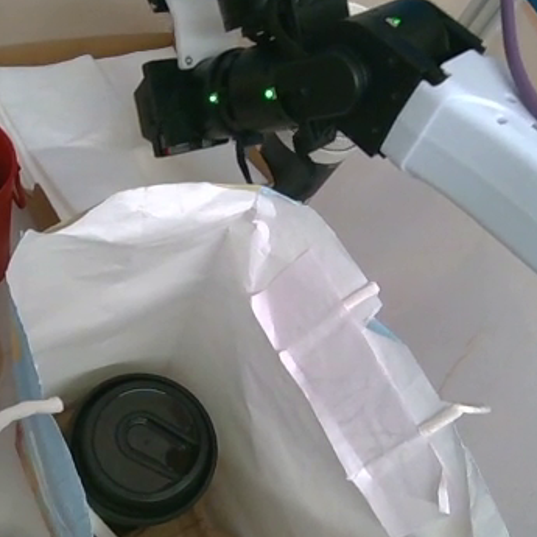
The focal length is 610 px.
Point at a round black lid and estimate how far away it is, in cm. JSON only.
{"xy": [142, 435], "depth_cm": 34.9}
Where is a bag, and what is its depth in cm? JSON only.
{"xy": [226, 291], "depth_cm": 32.6}
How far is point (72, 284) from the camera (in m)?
0.283
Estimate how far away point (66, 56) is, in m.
0.583
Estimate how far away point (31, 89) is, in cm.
54.7
